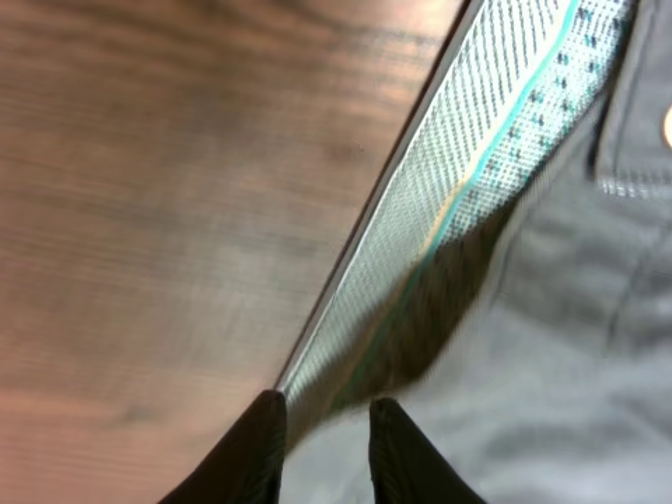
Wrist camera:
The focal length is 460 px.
Operator: Robot, how far are your fingertips from the grey fabric near (595, 396) in centimetres? No need to be exact.
Robot: 13 cm
